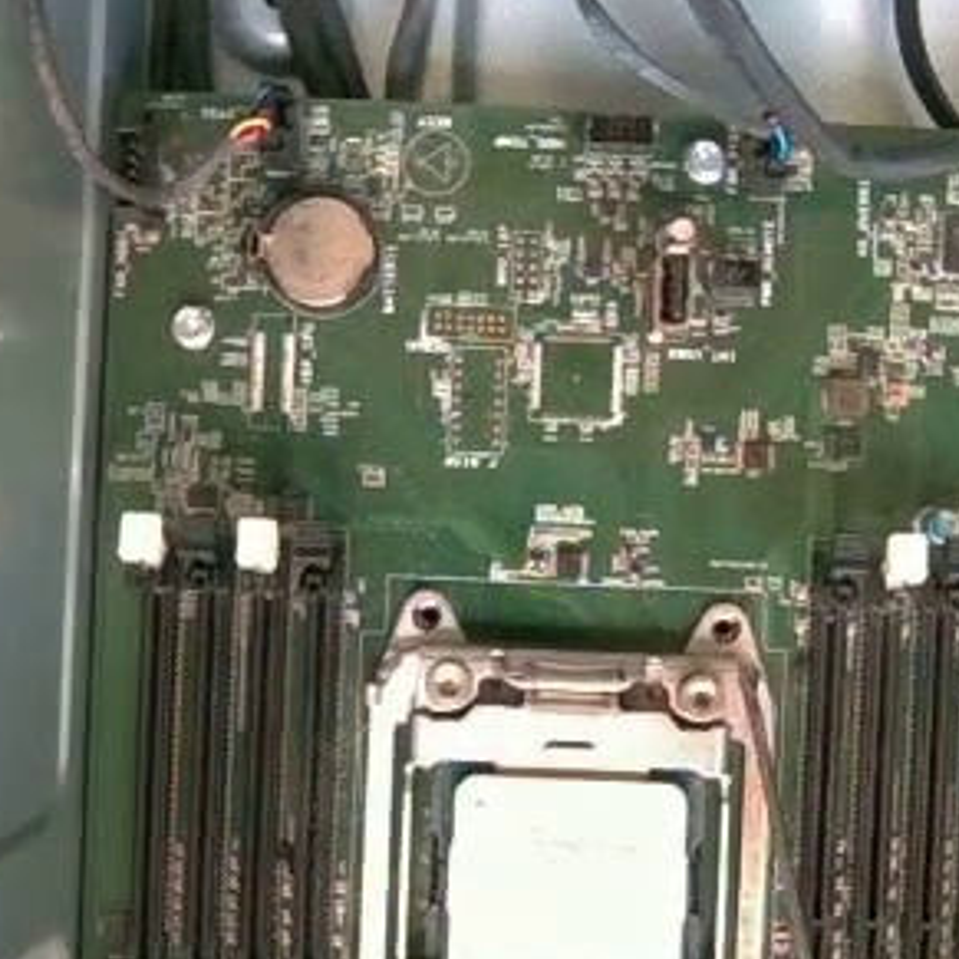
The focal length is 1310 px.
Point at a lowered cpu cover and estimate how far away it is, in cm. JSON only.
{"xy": [558, 693], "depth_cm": 24.0}
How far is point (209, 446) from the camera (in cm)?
24.5
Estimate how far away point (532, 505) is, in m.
0.246
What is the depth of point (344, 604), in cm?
24.5
